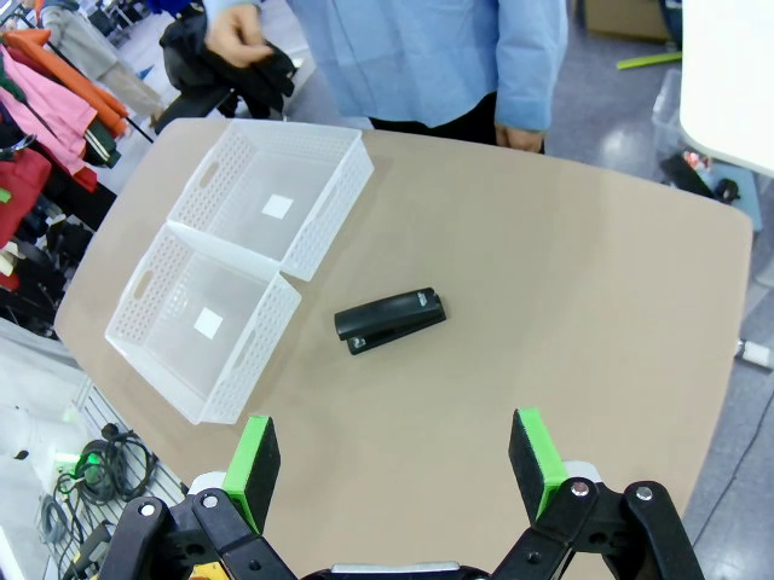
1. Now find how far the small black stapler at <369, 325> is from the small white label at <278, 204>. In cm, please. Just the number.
30.2
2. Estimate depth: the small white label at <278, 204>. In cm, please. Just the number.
65.9
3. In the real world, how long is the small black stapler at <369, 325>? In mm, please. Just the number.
115
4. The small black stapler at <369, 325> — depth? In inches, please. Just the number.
18.3
